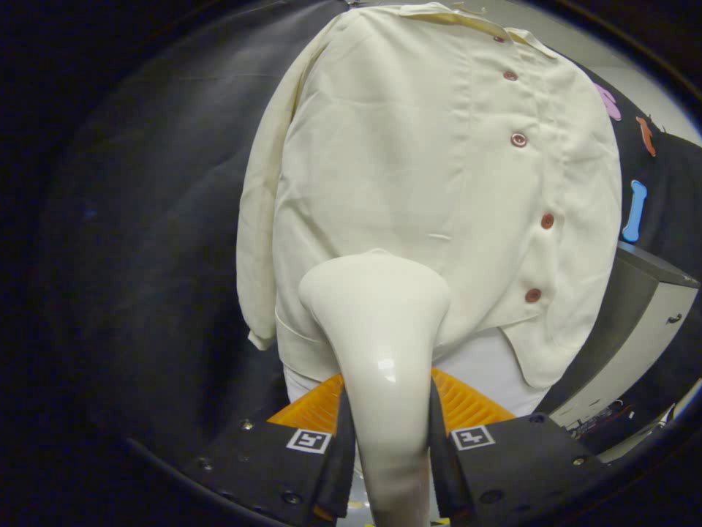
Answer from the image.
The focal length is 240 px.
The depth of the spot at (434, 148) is 14.1 cm.
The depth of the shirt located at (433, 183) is 14.9 cm.
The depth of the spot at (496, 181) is 13.9 cm.
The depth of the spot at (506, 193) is 13.9 cm.
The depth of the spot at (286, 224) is 16.9 cm.
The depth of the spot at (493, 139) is 13.1 cm.
